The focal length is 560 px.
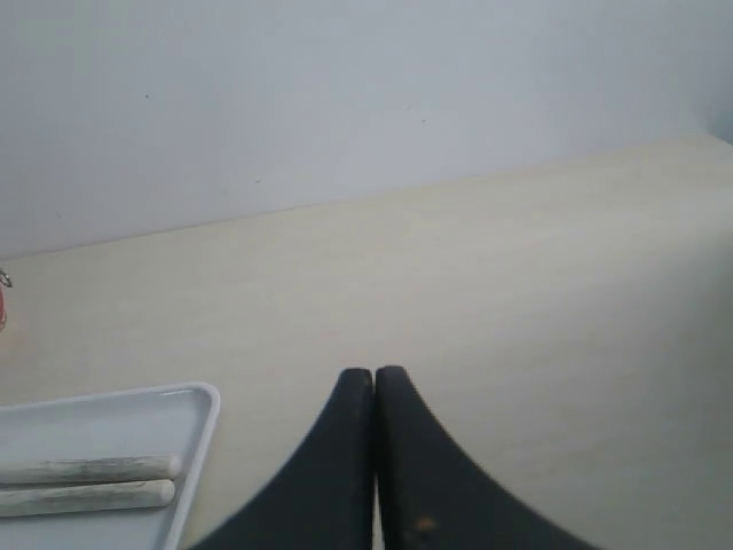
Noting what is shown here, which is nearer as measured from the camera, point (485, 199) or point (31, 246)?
point (485, 199)

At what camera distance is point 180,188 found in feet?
2.271

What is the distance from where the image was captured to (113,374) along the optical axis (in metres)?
0.471

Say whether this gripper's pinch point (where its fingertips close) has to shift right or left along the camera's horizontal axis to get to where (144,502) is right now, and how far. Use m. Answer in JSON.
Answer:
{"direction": "left", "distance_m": 0.135}

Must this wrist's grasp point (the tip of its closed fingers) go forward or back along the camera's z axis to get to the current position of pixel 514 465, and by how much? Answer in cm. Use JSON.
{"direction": "forward", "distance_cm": 20.7}

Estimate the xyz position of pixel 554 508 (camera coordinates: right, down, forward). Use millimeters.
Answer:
(100, 135, 301)

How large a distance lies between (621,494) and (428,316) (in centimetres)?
19.8

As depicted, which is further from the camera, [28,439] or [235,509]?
[28,439]

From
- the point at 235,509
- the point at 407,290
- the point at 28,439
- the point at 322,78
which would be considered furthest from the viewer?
the point at 322,78

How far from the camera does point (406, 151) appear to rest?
0.673 meters

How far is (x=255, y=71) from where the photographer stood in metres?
0.622

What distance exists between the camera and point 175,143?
0.664 meters

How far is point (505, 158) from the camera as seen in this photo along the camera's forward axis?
0.681 m

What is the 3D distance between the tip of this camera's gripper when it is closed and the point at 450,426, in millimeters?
257

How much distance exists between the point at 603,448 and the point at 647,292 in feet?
0.541

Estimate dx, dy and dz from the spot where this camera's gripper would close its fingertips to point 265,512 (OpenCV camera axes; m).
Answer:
(-0.014, -0.002, -0.052)

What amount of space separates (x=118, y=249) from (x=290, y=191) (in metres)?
0.221

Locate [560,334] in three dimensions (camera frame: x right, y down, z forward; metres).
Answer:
(0.144, 0.060, 0.420)

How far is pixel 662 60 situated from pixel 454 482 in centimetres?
67.9

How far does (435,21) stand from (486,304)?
31.7 cm

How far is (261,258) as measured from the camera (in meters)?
0.610

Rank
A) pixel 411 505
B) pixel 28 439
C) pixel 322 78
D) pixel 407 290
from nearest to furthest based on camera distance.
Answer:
pixel 411 505 < pixel 28 439 < pixel 407 290 < pixel 322 78

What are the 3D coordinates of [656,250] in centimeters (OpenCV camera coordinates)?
(25.3, -0.2, 49.5)

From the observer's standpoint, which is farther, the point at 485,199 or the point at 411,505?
the point at 485,199

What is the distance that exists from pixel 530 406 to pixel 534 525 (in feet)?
1.047

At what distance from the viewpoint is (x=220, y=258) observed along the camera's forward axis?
2.056 feet

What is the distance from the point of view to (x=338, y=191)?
2.288 feet
